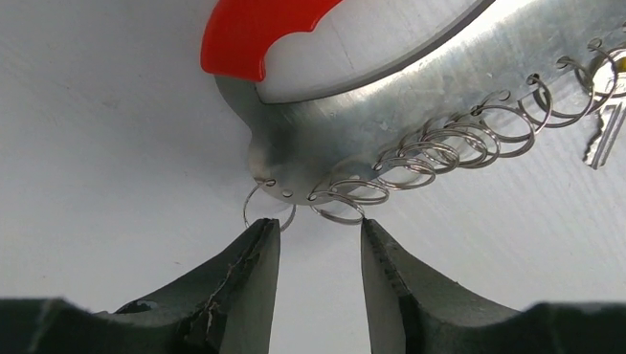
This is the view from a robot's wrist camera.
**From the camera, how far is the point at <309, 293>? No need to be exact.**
about 21 cm

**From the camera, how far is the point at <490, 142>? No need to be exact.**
about 16 cm

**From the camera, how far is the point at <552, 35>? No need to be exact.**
about 13 cm

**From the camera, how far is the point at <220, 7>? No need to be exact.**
about 12 cm

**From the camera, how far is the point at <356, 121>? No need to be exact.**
about 15 cm

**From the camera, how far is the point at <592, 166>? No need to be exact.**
about 16 cm

